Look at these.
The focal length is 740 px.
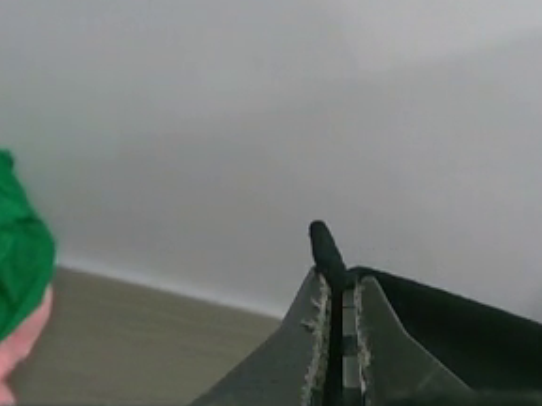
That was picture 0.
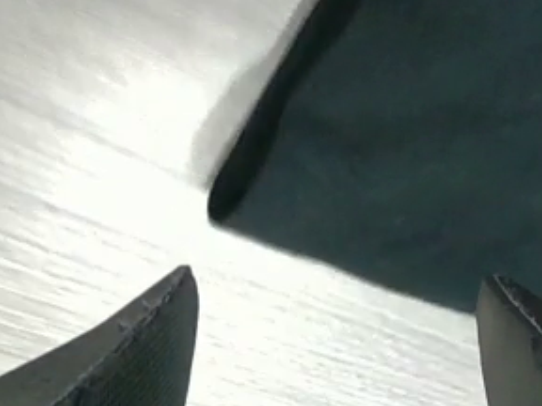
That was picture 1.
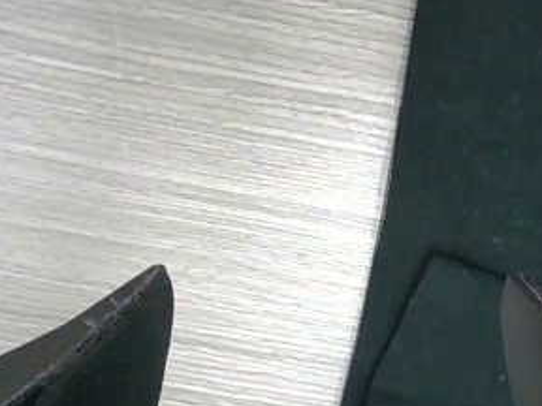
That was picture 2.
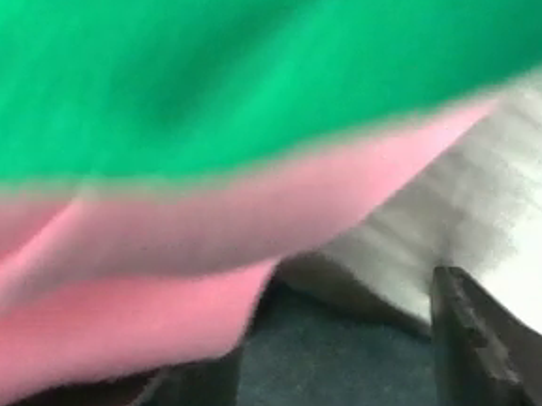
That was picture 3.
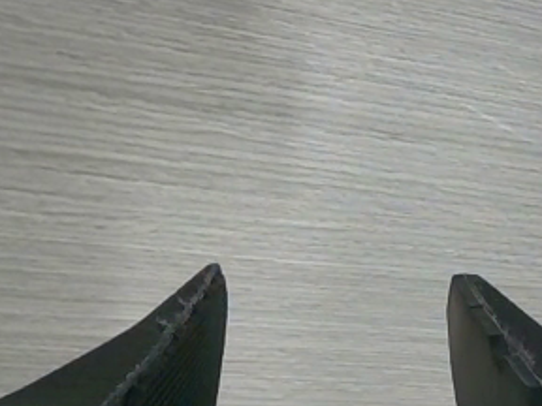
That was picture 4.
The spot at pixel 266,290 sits 300 millimetres from the camera.
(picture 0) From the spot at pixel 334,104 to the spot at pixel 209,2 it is 184 millimetres.
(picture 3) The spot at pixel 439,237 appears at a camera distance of 145 millimetres.
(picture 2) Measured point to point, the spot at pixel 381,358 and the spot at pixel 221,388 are 71 millimetres apart.
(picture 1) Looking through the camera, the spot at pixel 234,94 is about 209 millimetres away.
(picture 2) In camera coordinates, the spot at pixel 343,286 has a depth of 303 millimetres.
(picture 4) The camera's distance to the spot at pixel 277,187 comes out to 285 millimetres.
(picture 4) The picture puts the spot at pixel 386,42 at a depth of 271 millimetres.
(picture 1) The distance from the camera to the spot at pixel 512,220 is 247 millimetres.
